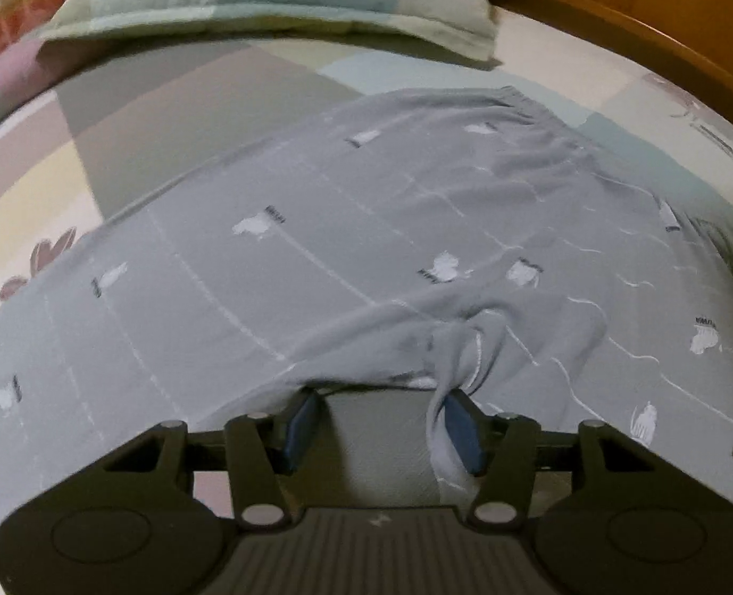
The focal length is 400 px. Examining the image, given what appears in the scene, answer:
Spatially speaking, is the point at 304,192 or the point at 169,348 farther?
the point at 304,192

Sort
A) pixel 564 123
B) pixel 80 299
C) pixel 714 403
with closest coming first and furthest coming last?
pixel 714 403 < pixel 80 299 < pixel 564 123

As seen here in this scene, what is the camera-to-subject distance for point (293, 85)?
0.334 meters

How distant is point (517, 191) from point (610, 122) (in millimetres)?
196

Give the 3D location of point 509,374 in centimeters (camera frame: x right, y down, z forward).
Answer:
(6.4, 3.5, 16.8)

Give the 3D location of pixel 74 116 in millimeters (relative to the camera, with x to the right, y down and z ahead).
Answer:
(-359, -221, 347)

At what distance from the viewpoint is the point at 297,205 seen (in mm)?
234

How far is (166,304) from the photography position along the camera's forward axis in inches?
7.66

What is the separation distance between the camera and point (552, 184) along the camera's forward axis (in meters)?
0.245

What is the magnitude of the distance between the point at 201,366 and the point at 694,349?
0.884ft

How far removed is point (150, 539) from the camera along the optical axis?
49 millimetres

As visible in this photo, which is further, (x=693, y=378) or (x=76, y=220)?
(x=76, y=220)

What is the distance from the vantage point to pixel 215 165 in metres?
0.262

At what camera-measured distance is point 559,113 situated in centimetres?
31.6

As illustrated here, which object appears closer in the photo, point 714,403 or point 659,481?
point 659,481

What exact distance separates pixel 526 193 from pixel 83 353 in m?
0.285

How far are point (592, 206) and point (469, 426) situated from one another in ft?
0.673

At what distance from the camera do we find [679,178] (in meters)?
0.268

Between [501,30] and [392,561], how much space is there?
63.3 cm

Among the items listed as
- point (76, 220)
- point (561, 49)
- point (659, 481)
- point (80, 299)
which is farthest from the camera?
point (561, 49)

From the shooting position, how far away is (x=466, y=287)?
7.63 inches

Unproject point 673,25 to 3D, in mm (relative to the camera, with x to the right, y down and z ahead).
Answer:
(482, -445, 372)

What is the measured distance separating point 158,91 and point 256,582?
18.17 inches
